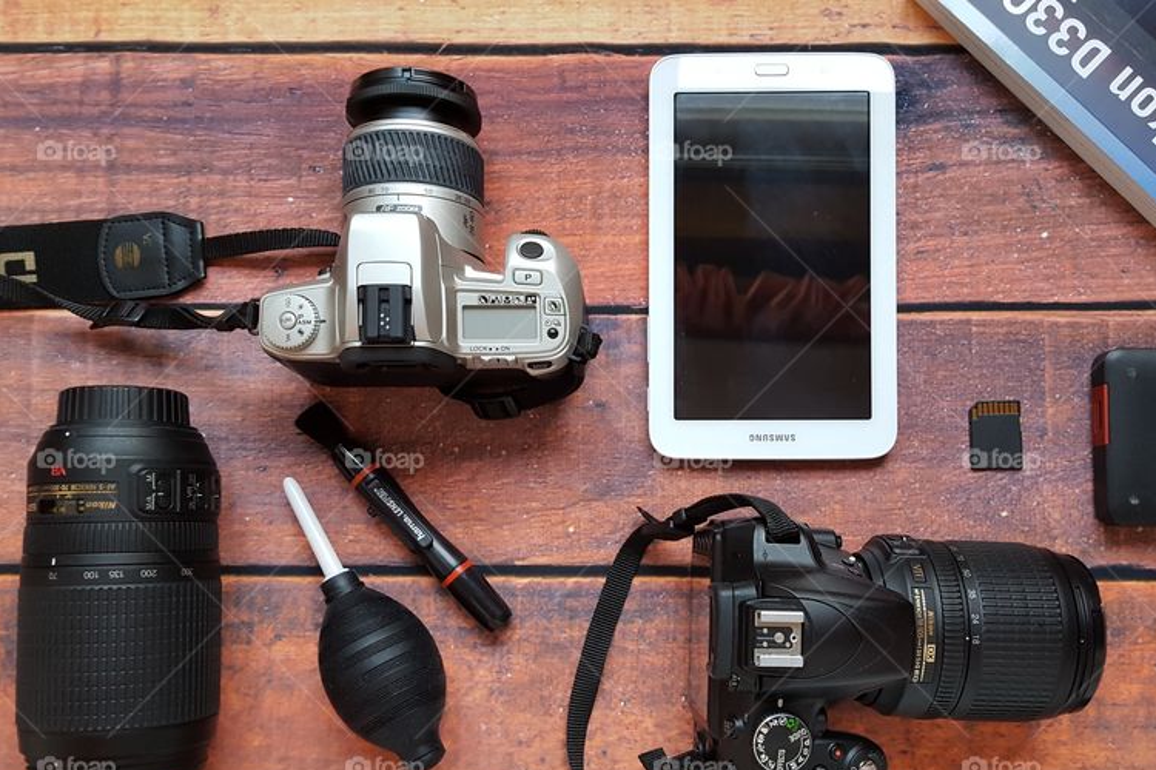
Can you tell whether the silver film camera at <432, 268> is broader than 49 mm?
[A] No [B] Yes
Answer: [B] Yes
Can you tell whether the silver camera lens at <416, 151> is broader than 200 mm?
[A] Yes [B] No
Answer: [B] No
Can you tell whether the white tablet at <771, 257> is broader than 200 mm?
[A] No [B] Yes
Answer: [A] No
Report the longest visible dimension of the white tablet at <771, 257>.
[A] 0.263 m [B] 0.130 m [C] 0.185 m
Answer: [C] 0.185 m
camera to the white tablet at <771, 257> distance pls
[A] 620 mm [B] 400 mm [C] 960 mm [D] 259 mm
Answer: [A] 620 mm
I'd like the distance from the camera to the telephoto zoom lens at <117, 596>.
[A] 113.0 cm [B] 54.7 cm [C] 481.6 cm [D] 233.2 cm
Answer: [B] 54.7 cm
